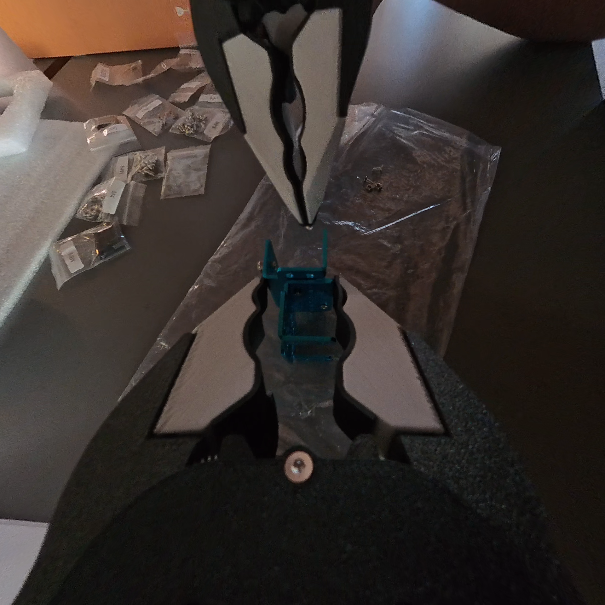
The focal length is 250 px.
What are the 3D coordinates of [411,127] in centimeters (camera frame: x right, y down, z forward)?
(9.9, -15.9, 23.1)

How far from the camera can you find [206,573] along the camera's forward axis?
1.54 inches

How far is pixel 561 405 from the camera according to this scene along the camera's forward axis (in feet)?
0.47

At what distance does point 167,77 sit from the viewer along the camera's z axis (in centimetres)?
28.5

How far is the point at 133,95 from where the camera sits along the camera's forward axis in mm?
279

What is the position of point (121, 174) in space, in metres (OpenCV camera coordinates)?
(-0.165, -0.117, 0.232)

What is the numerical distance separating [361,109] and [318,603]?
31.3 centimetres

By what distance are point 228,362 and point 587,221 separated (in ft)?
0.87

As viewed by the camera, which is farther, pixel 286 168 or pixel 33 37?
pixel 33 37

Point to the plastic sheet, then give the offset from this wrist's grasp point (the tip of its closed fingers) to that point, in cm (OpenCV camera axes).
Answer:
(409, 262), offset (7.7, -1.5, 3.0)

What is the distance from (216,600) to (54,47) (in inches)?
20.90

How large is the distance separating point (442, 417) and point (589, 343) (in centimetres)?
16.5

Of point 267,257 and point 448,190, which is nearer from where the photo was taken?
point 267,257

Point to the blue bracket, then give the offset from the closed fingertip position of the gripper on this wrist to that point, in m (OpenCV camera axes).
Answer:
(304, 314), offset (0.001, 0.022, 0.018)

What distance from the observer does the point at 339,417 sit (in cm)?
7.9

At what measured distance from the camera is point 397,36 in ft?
0.93

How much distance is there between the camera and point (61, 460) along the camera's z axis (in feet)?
0.50

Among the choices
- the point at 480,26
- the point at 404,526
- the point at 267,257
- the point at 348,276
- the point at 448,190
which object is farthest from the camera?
the point at 480,26

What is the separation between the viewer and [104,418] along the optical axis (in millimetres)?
158
